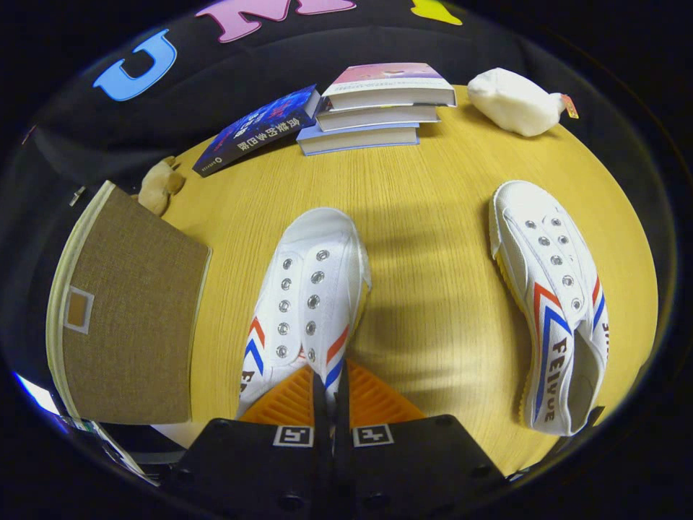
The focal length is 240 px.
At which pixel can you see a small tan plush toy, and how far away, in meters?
[159, 184], 0.390 meters

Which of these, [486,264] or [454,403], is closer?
[454,403]

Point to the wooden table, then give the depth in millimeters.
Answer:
(435,217), 219 millimeters

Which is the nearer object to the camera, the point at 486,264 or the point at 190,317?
the point at 486,264

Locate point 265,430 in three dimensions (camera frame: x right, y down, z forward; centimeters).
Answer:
(-2.8, 7.0, 6.0)

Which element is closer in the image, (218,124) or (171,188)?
(171,188)

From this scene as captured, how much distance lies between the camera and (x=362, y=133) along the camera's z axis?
27.7 centimetres

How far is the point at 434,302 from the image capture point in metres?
0.181

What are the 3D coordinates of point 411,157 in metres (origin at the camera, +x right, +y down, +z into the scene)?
(0.085, -0.151, 0.271)

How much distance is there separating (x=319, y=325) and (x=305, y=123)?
32.9 centimetres

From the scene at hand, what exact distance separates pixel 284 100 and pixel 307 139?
0.592 feet

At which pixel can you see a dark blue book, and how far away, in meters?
[258, 130], 0.305 meters

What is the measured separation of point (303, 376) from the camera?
119 millimetres

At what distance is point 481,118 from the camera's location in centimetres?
28.9

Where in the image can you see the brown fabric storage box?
[132,310]

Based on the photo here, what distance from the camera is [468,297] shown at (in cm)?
17.4

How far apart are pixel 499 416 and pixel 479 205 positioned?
226 mm

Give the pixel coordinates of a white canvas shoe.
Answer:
[309, 289]

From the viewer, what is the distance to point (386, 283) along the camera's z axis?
0.656ft

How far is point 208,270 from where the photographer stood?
0.270m

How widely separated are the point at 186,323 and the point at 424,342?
252 millimetres

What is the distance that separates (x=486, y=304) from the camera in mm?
167
